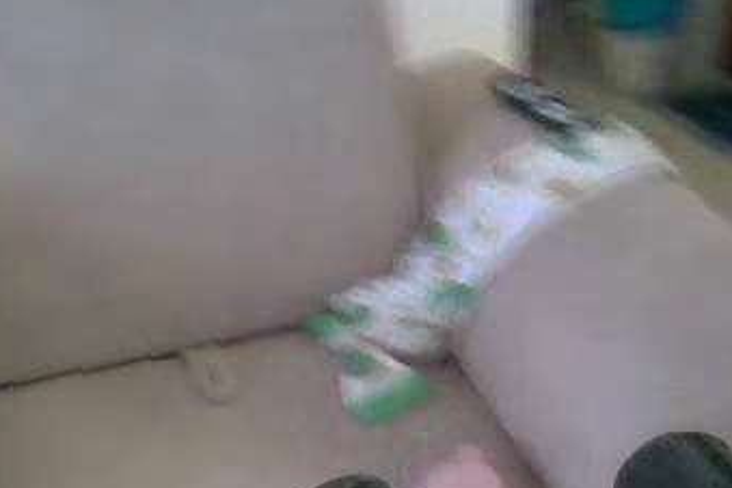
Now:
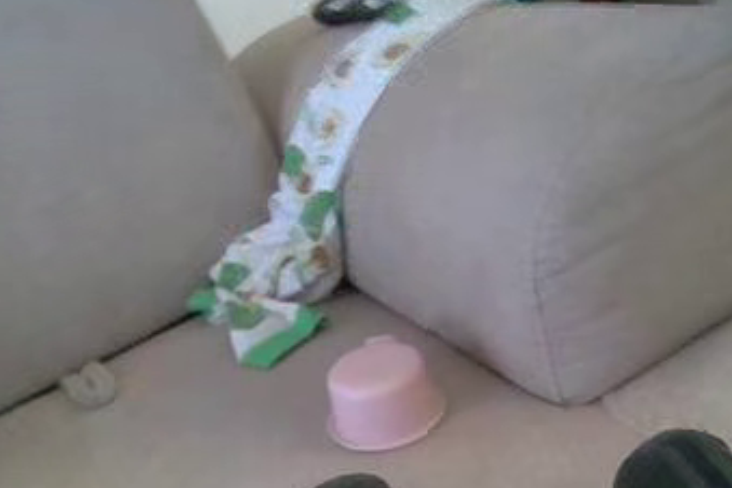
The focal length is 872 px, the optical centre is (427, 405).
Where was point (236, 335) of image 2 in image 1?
[347, 380]
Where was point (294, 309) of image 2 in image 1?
[403, 371]
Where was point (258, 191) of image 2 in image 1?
[394, 241]
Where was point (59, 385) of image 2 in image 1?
[179, 356]
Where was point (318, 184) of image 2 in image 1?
[455, 274]
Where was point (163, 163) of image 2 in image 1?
[327, 196]
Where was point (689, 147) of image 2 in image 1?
out of view
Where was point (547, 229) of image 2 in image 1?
[638, 445]
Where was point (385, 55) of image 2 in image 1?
[551, 185]
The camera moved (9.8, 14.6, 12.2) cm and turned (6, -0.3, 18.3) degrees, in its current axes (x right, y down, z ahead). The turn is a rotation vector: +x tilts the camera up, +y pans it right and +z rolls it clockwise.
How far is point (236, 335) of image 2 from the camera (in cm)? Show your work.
Same point in image 1: (347, 380)
Lens distortion: small
With the camera's turn undone = (347, 380) rotated by (-6, 0.3, -18.3) degrees = (362, 496)
Shift in y = 496 - 335 = 161 px
Pixels from centre = 496 - 405 = 91 px
Depth = (focal length * move down - pixels from centre * move ahead) / shift = (872 * 14.6 - 91 * 12.2) / 161 = (12731.2 - 1110.2) / 161 = 11621 / 161 = 72.2 cm
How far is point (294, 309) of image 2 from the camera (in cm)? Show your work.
Same point in image 1: (403, 371)
Lens distortion: small
With the camera's turn undone = (403, 371) rotated by (-6, 0.3, -18.3) degrees = (412, 469)
Shift in y = 469 - 309 = 160 px
Pixels from centre = 469 - 405 = 64 px
Depth = (focal length * move down - pixels from centre * move ahead) / shift = (872 * 14.6 - 64 * 12.2) / 160 = (12731.2 - 780.8) / 160 = 11950.4 / 160 = 74.7 cm
